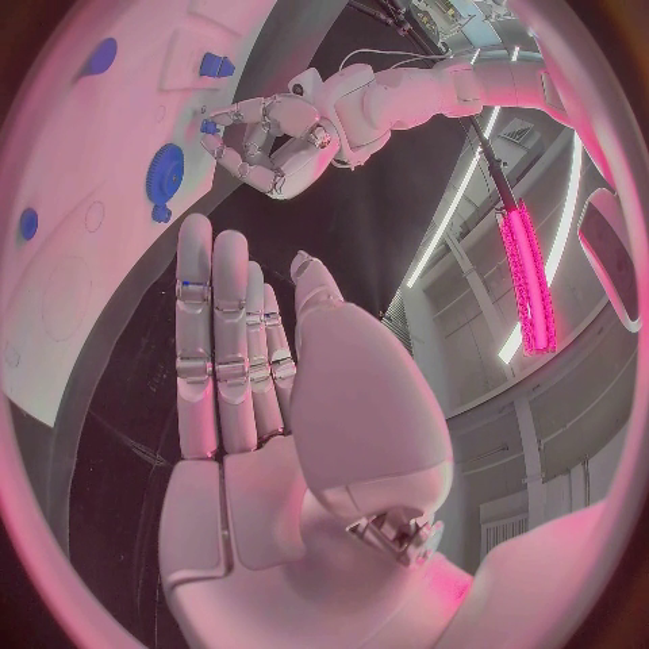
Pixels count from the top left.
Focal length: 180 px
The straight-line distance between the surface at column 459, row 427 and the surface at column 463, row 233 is 8.1 ft.
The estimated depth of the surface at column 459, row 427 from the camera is 5.1 ft.
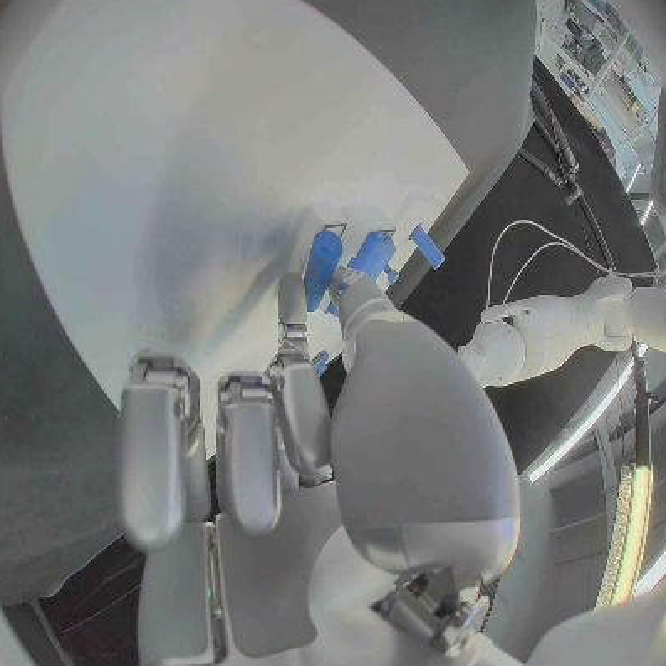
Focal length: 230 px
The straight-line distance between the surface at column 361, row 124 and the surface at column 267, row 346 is 0.5 ft.
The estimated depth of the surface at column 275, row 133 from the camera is 0.2 ft.
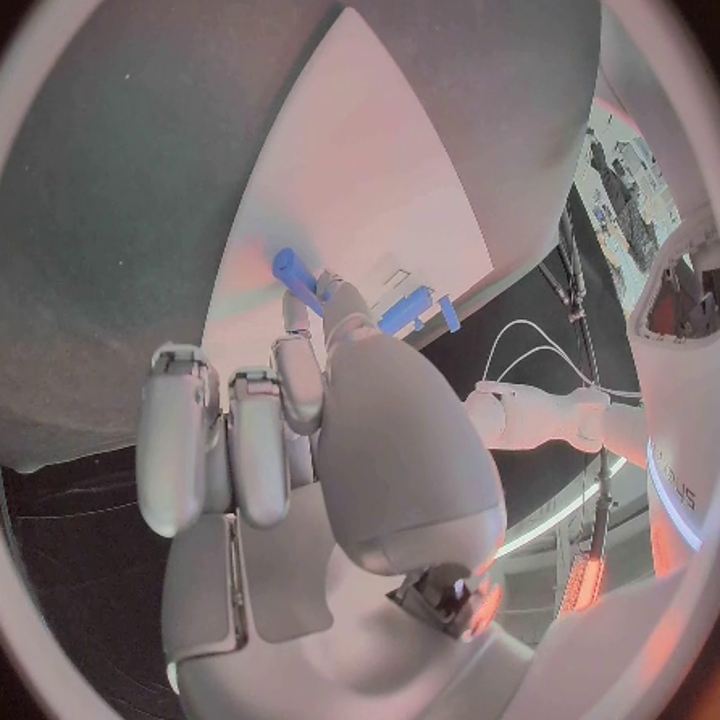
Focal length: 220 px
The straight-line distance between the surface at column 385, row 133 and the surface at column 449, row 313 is 0.8 ft.
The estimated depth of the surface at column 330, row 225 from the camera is 0.3 ft.
